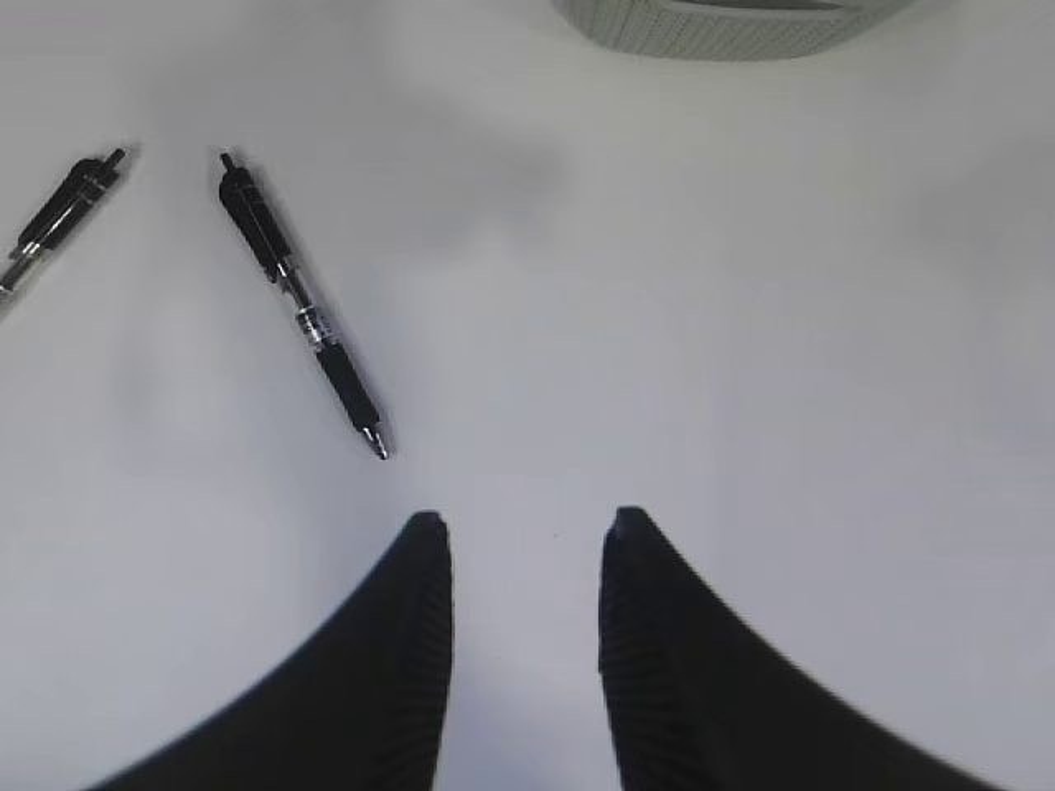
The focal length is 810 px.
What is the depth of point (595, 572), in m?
0.356
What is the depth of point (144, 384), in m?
0.349
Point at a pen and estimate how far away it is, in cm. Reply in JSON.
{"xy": [239, 193], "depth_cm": 34.3}
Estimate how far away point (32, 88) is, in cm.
34.8
